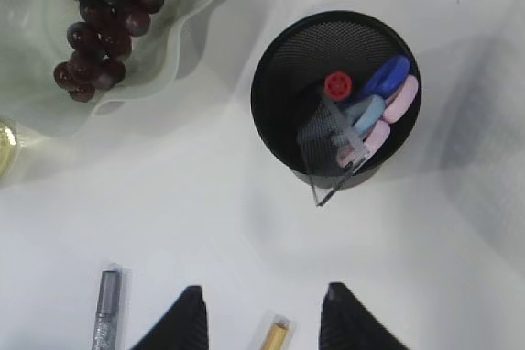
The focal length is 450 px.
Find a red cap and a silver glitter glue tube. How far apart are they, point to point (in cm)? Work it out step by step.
Red cap: pixel (338, 82), depth: about 19.8 cm
Silver glitter glue tube: pixel (108, 304), depth: about 33.2 cm
Gap across the image: about 19.5 cm
Depth gap = 33.2 - 19.8 = 13.4 cm
Straight-line distance = sqrt(gap across the image^2 + depth gap^2) = sqrt(19.5^2 + 13.4^2) = 23.7 cm
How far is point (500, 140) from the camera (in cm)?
30.2
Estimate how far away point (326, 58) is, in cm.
26.4
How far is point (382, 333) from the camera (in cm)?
9.0
